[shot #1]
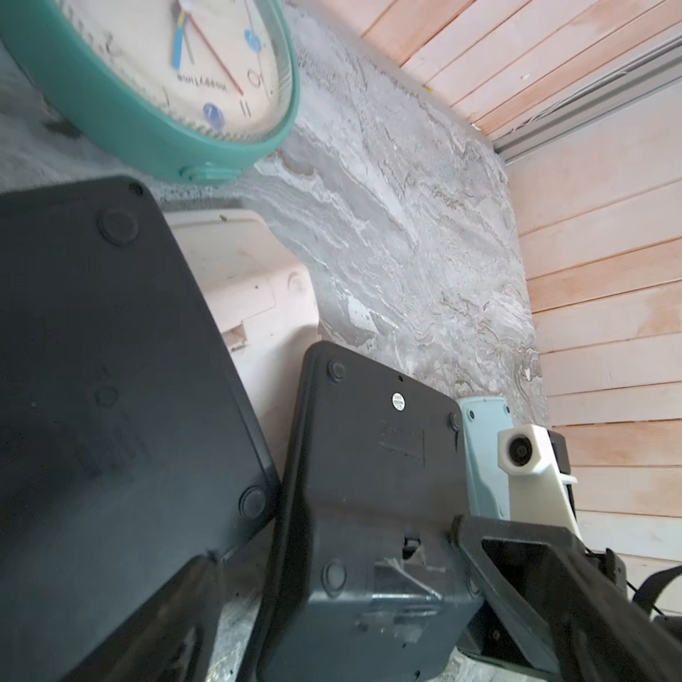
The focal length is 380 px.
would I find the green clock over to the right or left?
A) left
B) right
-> A) left
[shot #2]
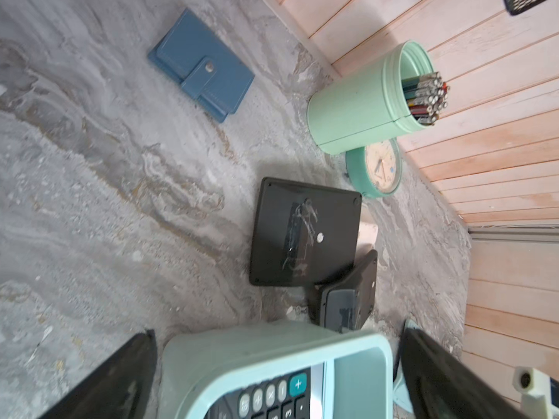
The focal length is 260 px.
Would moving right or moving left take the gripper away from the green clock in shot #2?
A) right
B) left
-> B) left
